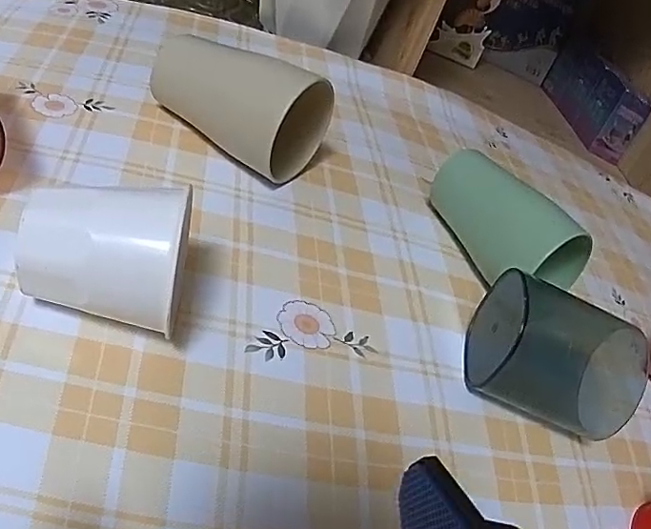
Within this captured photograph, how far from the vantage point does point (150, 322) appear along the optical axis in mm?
226

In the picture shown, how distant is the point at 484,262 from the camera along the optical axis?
0.369 metres

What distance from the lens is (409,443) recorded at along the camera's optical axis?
27.0 cm

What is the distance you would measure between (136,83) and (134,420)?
0.272 metres

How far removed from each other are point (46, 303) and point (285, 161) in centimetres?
19.0

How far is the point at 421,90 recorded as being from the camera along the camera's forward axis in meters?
0.577

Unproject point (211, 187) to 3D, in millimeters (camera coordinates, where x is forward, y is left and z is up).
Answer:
(343, 67, 46)

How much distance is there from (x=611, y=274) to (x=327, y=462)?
371 mm

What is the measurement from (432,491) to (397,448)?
0.550ft

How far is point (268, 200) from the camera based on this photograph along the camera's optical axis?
355 millimetres

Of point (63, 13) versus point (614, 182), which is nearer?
point (63, 13)

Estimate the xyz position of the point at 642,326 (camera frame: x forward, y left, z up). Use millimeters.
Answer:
(457, -282, -47)

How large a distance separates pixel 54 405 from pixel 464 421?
0.661 feet

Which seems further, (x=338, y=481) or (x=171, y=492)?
(x=338, y=481)

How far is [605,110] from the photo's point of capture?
0.766 meters

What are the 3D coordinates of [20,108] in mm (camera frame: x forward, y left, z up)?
(332, 191, 105)

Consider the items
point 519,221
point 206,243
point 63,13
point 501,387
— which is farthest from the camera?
point 63,13

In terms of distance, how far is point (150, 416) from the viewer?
22.5cm

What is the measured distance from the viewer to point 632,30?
79.3 centimetres

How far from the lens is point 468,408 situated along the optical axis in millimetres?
302

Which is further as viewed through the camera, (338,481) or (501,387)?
(501,387)

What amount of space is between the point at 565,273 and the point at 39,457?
341mm

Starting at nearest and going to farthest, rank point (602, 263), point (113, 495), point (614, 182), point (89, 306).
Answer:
point (113, 495)
point (89, 306)
point (602, 263)
point (614, 182)
